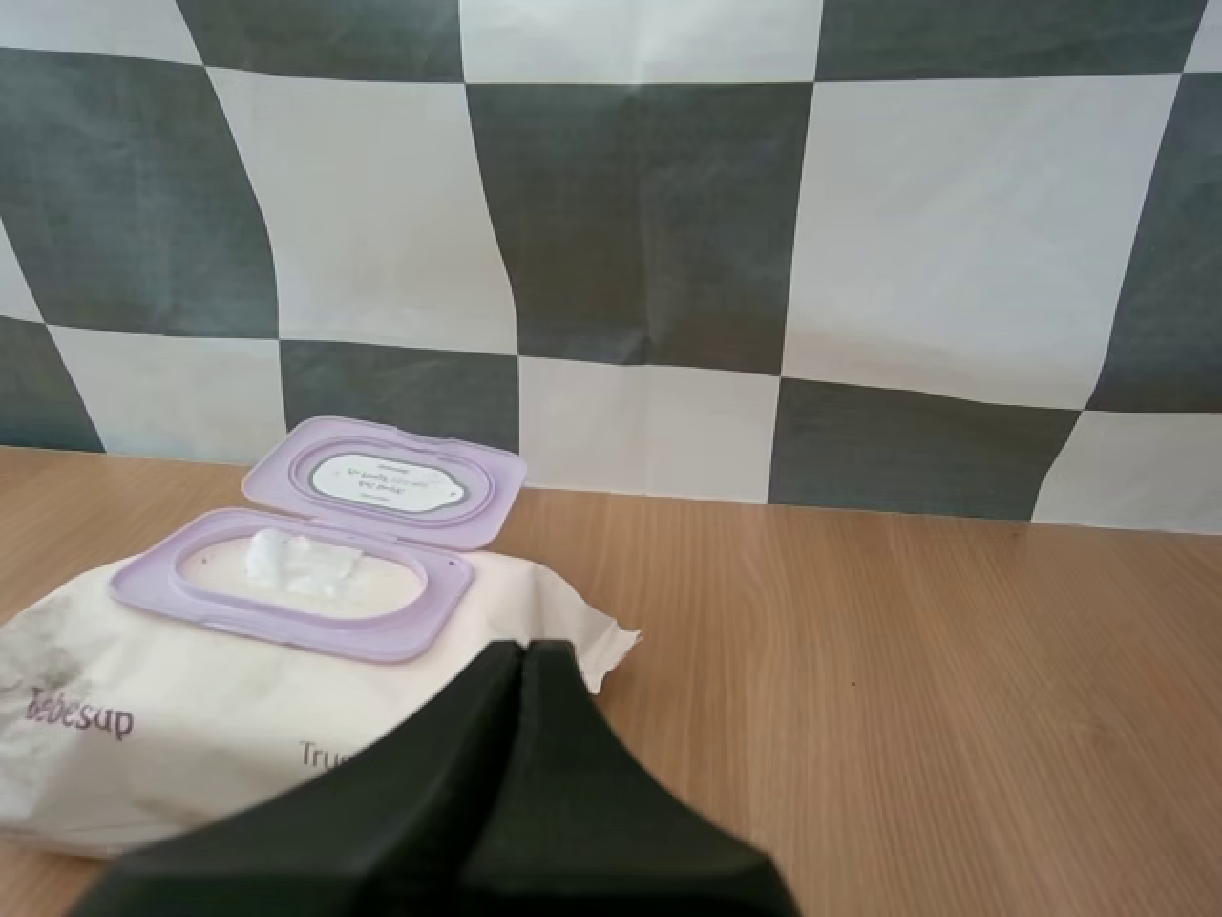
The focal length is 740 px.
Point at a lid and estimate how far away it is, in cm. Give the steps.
Location: (363, 476)
Endpoints: (268, 456), (511, 507)
Span in pixels = sqrt((511 - 268)**2 + (507 - 456)**2) = 248 px
Actual span ~ 10.9 cm
Depth = focal length * actual span / span in pixels = 740 * 10.9 / 248 = 32.5 cm
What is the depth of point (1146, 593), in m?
0.382
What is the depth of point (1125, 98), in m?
0.319
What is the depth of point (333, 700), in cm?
22.1
